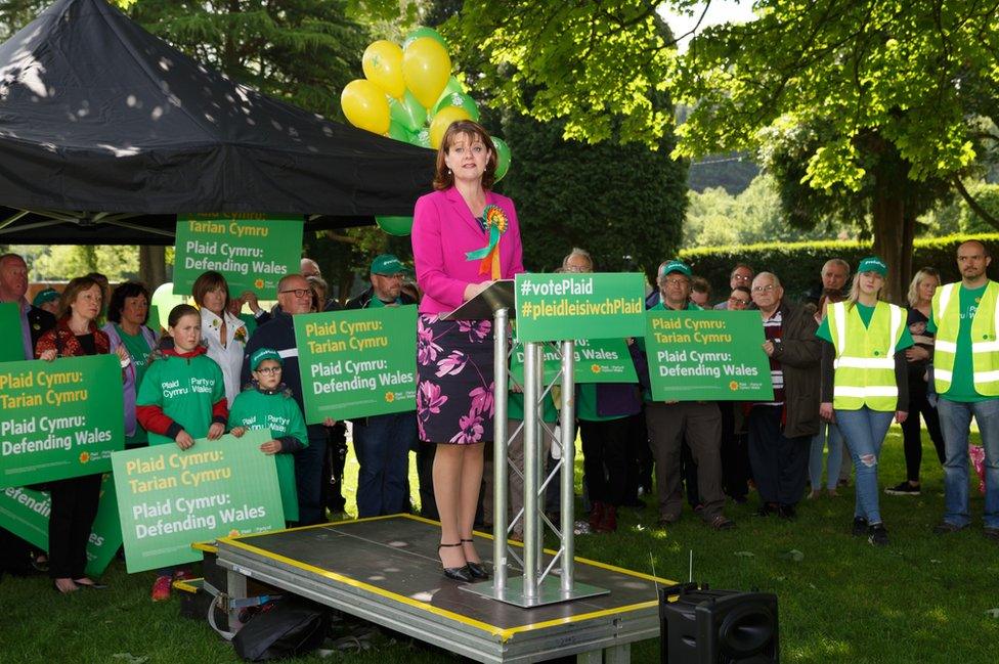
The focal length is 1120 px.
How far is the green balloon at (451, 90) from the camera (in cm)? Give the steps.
Endpoints: (435, 104), (463, 87)
Physical span ~ 26.6 cm
Span in the image = sqrt((463 - 435)**2 + (104 - 87)**2) = 33 px
Distance = focal length * physical span / span in the image = 1120 * 26.6 / 33 = 902.8 cm
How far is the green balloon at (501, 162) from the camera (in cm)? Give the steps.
Endpoints: (497, 137), (500, 180)
Physical span ~ 34.4 cm
Span in the image = sqrt((500 - 497)**2 + (180 - 137)**2) = 43 px
Distance = focal length * physical span / span in the image = 1120 * 34.4 / 43 = 896.0 cm
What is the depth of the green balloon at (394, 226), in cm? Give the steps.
Endpoints: (376, 223), (412, 223)
Physical span ~ 27.1 cm
Span in the image = 412 - 376 = 36 px
Distance = focal length * physical span / span in the image = 1120 * 27.1 / 36 = 843.1 cm
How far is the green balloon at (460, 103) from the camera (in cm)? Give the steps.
Endpoints: (434, 108), (479, 114)
Physical span ~ 36.0 cm
Span in the image = sqrt((479 - 434)**2 + (114 - 108)**2) = 45 px
Distance = focal length * physical span / span in the image = 1120 * 36.0 / 45 = 896.0 cm
